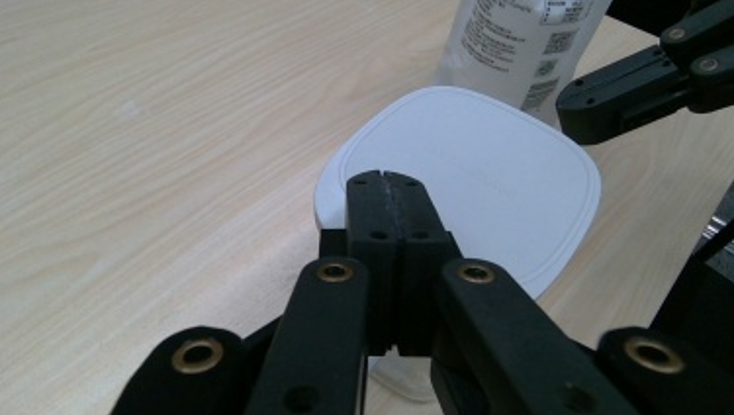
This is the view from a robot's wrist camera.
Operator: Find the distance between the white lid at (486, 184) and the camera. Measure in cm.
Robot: Roughly 11.8 cm.
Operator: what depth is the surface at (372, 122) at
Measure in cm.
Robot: Roughly 13.6 cm.
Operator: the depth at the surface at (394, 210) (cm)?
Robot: Roughly 9.6 cm.
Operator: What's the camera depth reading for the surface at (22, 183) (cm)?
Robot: Roughly 25.8 cm.
